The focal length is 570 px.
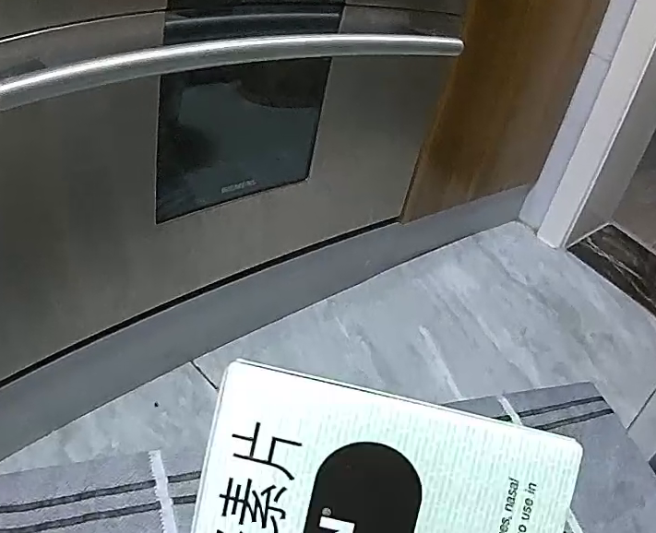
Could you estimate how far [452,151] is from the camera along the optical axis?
0.829 meters

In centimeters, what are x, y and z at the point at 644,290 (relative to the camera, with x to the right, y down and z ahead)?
(66.5, 2.0, 107.5)

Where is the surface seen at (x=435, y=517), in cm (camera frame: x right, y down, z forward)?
(2.0, 4.5, 9.4)

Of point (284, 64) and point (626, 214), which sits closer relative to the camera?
point (284, 64)

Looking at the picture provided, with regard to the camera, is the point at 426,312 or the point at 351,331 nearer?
the point at 351,331

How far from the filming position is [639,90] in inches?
35.90

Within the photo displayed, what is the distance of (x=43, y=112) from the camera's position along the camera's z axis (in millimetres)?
383

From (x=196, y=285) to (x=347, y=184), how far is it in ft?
0.732

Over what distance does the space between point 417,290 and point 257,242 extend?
0.331m

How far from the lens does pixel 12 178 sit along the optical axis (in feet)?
1.285

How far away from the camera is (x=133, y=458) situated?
0.308 m

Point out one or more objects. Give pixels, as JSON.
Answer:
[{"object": "steel oven", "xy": [199, 76]}]

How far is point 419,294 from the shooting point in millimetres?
883

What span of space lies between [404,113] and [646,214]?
107.3 cm

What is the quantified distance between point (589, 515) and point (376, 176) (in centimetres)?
51.1

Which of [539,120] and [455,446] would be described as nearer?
[455,446]

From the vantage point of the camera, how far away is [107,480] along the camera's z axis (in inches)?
11.54

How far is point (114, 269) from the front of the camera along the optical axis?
0.521m
